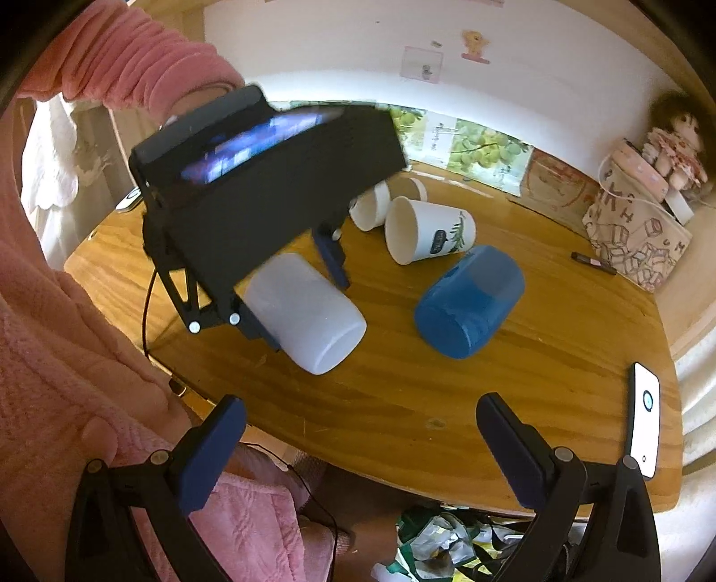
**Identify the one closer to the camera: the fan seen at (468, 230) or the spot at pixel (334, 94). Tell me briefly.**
This photo doesn't show any fan.

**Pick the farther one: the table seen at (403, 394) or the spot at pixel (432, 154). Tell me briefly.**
The spot at pixel (432, 154) lies farther out.

